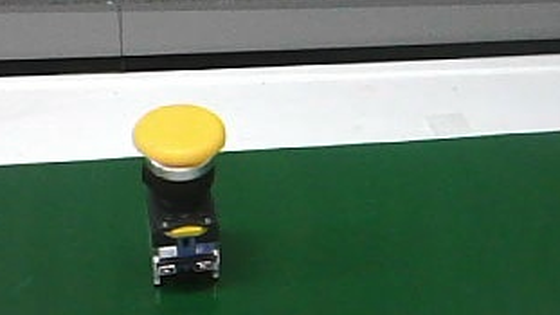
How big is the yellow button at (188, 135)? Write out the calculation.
Physical size: about 3.6 cm
Edges: (134, 135), (224, 135)
Size in the image = 224 - 134 = 90 px
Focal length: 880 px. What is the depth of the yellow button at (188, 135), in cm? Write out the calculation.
Distance = focal length * physical size / size in the image = 880 * 3.6 / 90 = 35.2 cm
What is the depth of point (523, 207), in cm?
44.7
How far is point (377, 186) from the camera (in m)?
0.456
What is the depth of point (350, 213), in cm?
43.7
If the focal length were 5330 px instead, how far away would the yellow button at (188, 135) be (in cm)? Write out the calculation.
Distance = focal length * physical size / size in the image = 5330 * 3.6 / 90 = 213.2 cm
